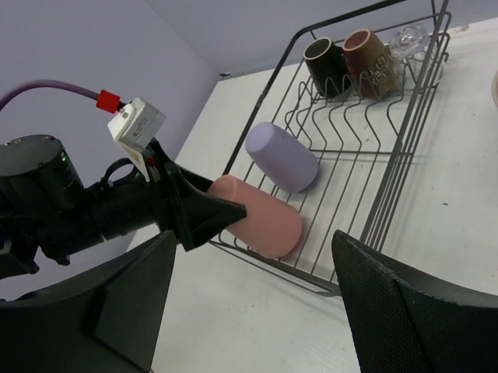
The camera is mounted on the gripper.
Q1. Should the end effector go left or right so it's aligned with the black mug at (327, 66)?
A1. Right, judging by the image.

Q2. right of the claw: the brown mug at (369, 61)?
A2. yep

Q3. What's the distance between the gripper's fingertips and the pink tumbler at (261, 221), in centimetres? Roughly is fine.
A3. Close to 25 centimetres.

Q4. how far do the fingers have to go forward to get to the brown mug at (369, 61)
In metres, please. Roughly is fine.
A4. 0.33 metres along the approach axis.

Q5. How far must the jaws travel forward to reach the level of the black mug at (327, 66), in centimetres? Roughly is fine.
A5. The black mug at (327, 66): 39 centimetres.

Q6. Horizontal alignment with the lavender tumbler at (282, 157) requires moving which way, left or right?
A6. Right, I think.

